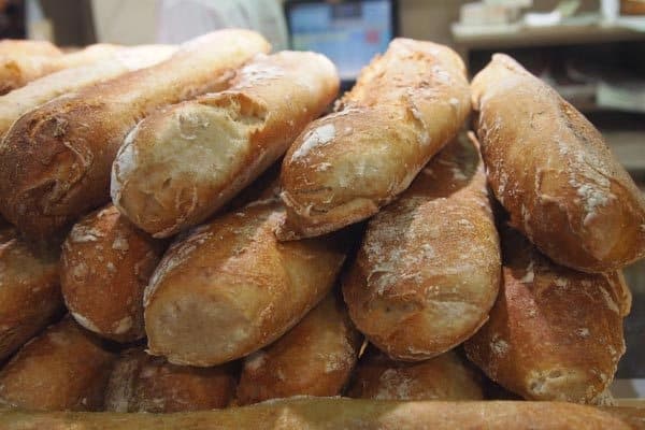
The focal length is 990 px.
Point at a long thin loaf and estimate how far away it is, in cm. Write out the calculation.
Location: (217, 141)
Edge pixels: (120, 210), (331, 63)
Size in the image = √((331 - 120)² + (210 - 63)²) = 257 px
Real size ≈ 19.0 cm
Depth = focal length · real size / size in the image = 990 · 19.0 / 257 = 73.2 cm
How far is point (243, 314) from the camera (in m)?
0.682
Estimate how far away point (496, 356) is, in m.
0.707
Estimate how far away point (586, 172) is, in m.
0.709
